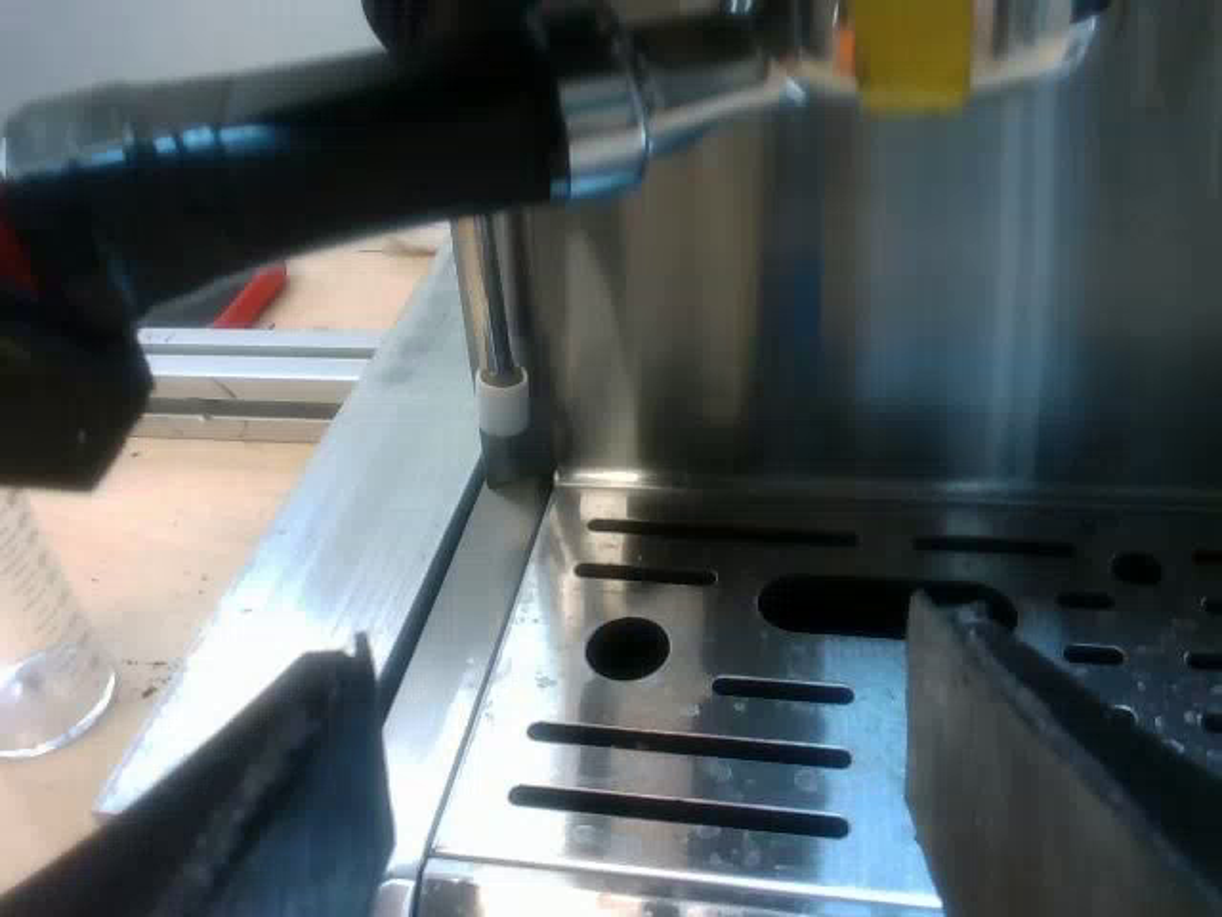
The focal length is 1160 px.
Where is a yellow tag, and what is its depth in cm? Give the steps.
Location: (913, 48)
Endpoints: (854, 56), (970, 56)
Apparent span = 970 − 854 = 116 px
True span ≈ 1.6 cm
Depth = focal length × true span ÷ apparent span = 1160 × 1.6 ÷ 116 = 16.0 cm
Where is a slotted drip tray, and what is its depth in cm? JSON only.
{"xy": [764, 765], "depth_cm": 23.5}
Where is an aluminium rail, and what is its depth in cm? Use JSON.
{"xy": [249, 354], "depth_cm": 43.0}
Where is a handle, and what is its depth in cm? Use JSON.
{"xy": [344, 153], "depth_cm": 16.2}
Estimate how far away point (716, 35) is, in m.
0.184
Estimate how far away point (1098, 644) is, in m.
0.250
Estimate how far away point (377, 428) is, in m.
0.347
